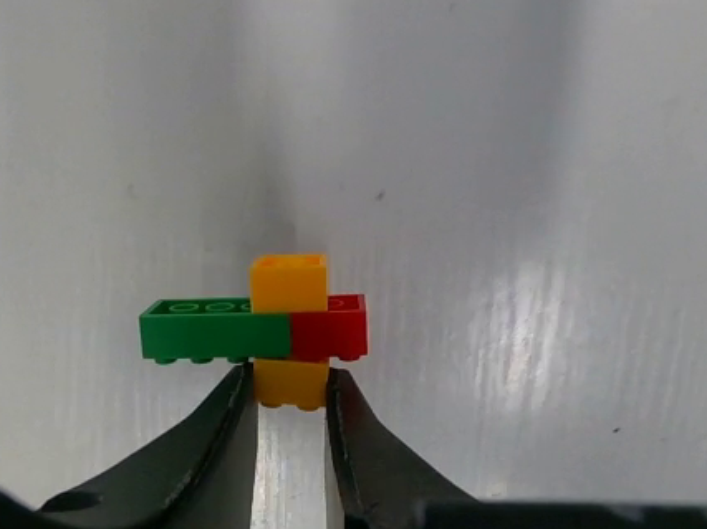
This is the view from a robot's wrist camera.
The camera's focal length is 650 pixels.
From the lens, point (366, 96) is about 0.172 meters away.
The image puts point (179, 121) at a depth of 0.172 meters.
Along the camera's viewing axis, point (485, 450) is 0.183 meters out.
In the real scene, point (154, 275) and point (437, 314) are separated by 0.078 meters, point to point.
Point (437, 314) is at a depth of 0.179 meters.
